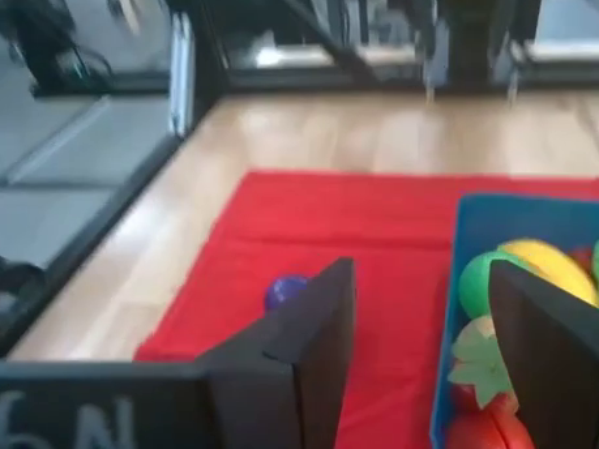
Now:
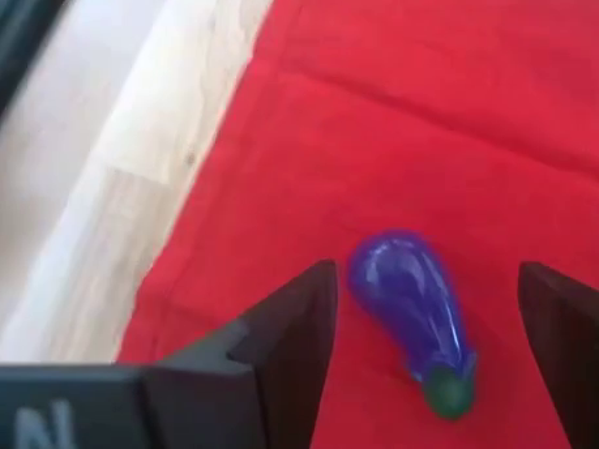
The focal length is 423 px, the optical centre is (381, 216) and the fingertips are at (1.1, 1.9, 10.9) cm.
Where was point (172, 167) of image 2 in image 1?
[161, 295]
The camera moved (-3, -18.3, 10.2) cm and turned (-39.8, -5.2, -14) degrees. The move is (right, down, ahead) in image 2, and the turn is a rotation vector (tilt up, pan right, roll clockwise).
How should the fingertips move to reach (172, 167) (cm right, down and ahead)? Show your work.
In image 1: (161, 295)
Lens distortion: small
Without the rotation = (161, 295) rotated by (39.8, 5.2, 14) degrees = (202, -77)
Disparity in y = -77 − 167 = -244 px
Pixels from centre = -77 − 216 = -293 px
Depth = (focal length × move down − pixels from centre × move ahead) ÷ disparity = (423 × (-18.3) − (-293) × 10.2) ÷ (-244) = (-7740.9 − (-2988.6)) ÷ (-244) = -4752.3 ÷ (-244) = 19.5 cm
Right of the camera = (x − centre x) × depth ÷ focal length = (172 − 381) × 19.5 ÷ 423 = -9.6 cm
Down from the camera = (y − centre y) × depth ÷ focal length = (167 − 216) × 19.5 ÷ 423 = -2.3 cm
Offset = (right, down, depth) − fingertips = (-9.6, -2.3, 19.5) − (1.1, 1.9, 10.9) = (-10.7, -4.2, 8.6) cm
Is that point where the fingertips would close? no
